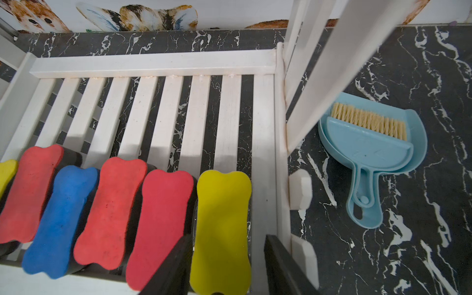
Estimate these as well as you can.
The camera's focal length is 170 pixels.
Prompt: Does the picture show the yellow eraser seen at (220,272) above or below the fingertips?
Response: Below

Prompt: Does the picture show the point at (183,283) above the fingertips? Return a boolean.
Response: False

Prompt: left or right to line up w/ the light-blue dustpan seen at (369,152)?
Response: Right

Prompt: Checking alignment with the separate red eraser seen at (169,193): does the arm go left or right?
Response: Left

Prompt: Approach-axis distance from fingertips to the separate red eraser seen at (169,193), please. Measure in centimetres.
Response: Approximately 3 cm

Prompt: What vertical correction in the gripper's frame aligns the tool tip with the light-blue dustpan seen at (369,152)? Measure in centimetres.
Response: 2 cm down

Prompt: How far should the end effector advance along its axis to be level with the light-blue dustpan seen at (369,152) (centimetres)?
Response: Approximately 15 cm

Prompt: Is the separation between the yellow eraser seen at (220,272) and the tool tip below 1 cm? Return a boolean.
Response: False

